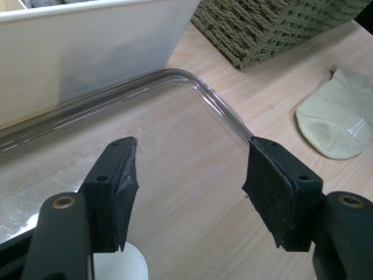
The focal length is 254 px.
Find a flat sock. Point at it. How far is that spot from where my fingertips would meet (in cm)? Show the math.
Where the fingertips would meet: pixel (190, 156), depth ≈ 11.4 cm
Flat sock: pixel (343, 117), depth ≈ 28.1 cm
Ahead = object depth - fingertip depth = 28.1 - 11.4 = 16.7 cm
Right of the fingertips ≈ 18.6 cm
Down from the fingertips ≈ -3.3 cm
Distance = √(ahead² + right² + down²) = √(16.7² + 18.6² + (-3.3)²) = 25.2 cm
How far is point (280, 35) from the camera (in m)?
0.255
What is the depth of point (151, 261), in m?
0.140
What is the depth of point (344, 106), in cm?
29.0
